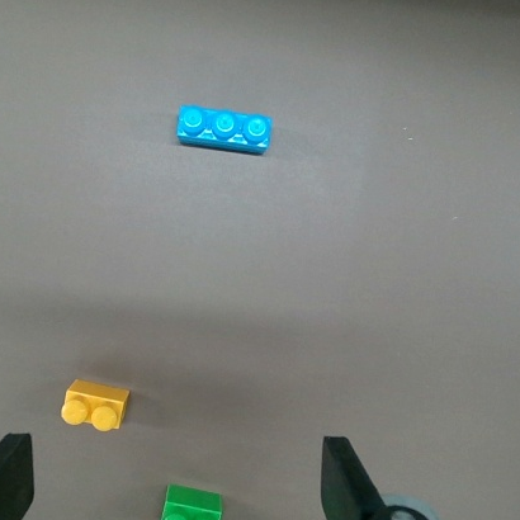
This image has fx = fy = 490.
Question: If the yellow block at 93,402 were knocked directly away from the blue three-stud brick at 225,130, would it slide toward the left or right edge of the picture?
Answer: left

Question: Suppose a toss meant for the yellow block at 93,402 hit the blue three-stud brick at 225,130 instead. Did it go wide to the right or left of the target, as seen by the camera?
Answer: right

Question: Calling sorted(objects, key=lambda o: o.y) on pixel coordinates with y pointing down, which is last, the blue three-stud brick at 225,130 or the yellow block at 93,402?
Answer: the yellow block

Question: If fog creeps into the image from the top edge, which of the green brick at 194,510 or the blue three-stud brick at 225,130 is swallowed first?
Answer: the blue three-stud brick

